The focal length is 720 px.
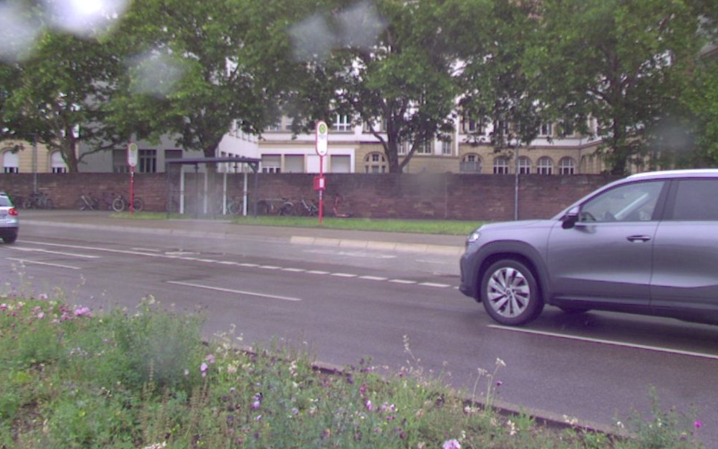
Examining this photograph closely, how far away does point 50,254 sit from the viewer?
57.4ft

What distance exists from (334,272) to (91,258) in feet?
20.3

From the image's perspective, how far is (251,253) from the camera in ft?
61.7

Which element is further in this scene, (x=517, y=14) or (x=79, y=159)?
(x=79, y=159)

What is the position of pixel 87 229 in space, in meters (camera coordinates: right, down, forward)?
(-10.79, 0.16, 29.20)

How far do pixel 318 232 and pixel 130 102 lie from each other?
17061 mm

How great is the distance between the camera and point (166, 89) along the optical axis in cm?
3254

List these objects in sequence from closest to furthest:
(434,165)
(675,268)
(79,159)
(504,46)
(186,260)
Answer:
(675,268) → (186,260) → (504,46) → (79,159) → (434,165)

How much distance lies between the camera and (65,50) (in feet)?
118

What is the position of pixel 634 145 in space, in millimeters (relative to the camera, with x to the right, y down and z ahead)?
(13290, -3686, 34072)

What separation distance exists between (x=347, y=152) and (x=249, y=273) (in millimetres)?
56234

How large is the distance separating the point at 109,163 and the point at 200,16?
76.1 feet

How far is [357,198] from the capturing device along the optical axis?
37.2 metres

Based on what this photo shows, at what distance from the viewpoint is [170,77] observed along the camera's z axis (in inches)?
1257

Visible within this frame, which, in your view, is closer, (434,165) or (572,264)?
(572,264)

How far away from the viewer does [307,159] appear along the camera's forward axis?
228ft

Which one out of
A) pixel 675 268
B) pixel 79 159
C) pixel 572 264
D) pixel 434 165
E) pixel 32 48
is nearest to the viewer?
pixel 675 268

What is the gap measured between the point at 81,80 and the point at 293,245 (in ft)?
77.9

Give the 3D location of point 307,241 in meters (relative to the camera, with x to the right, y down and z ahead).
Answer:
(-1.48, 0.44, 20.94)

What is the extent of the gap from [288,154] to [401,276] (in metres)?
56.8

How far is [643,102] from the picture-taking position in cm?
3368

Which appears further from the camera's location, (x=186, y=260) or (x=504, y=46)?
(x=504, y=46)

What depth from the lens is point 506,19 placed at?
35.2 m
